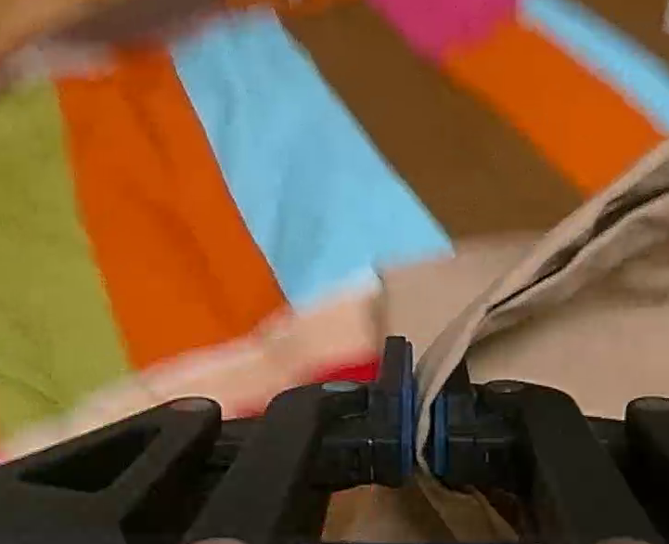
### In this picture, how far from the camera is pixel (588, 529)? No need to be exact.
6 cm

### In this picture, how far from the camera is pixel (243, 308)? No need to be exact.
35 cm

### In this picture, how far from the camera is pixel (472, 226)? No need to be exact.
33 cm

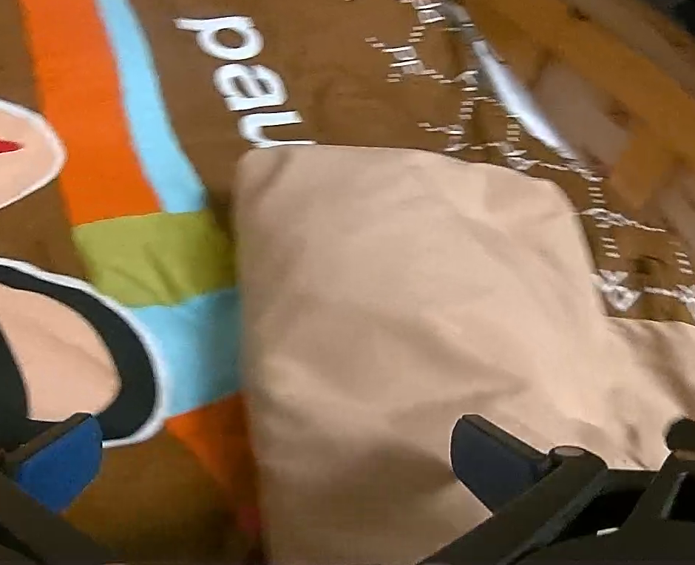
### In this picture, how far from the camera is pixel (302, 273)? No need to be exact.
23 cm

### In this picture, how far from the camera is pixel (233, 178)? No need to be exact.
35 cm

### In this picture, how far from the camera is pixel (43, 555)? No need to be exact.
6 cm

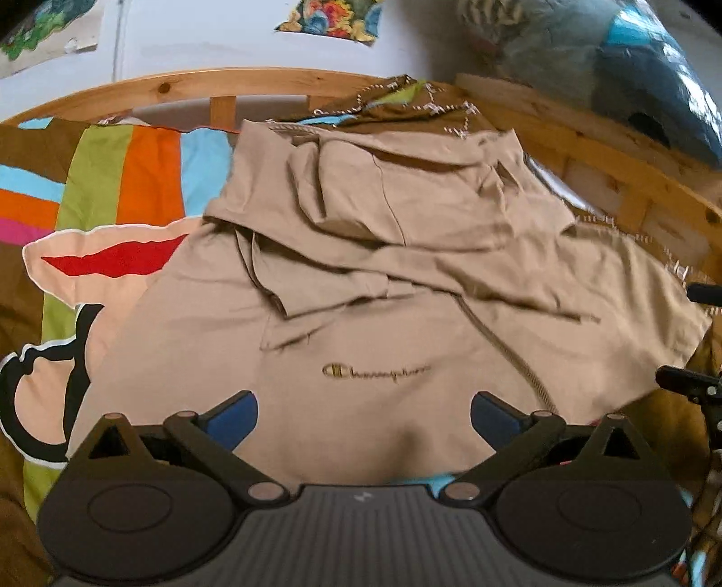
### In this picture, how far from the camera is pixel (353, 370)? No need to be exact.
22 cm

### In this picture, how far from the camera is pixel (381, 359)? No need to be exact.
24 cm

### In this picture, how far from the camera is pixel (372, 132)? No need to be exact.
53 cm

